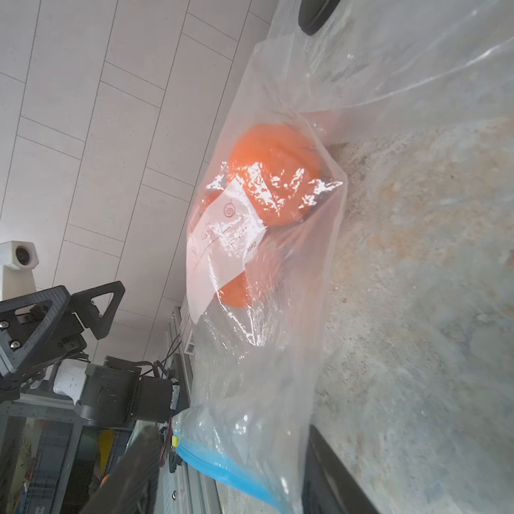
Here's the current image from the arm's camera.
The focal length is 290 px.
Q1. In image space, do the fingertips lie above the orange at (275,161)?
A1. no

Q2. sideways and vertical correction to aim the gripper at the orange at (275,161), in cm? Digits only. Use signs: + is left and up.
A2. (-3.2, 5.7)

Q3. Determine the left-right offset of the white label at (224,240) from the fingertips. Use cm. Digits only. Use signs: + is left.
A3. 0.8

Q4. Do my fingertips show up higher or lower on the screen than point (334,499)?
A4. higher

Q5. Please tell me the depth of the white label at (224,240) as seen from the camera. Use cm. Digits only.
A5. 24.7

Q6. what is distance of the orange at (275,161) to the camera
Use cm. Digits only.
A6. 21.9

